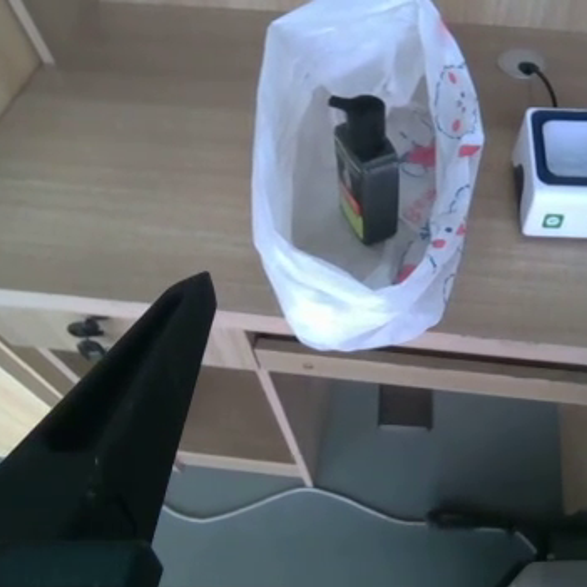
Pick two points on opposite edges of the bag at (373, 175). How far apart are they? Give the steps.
Real span ≈ 18.7 cm
Endpoints: (253, 175), (475, 175)
Apparent span = 475 - 253 = 222 px
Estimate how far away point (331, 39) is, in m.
0.562
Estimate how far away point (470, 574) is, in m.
1.035
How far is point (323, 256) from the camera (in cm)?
51.6
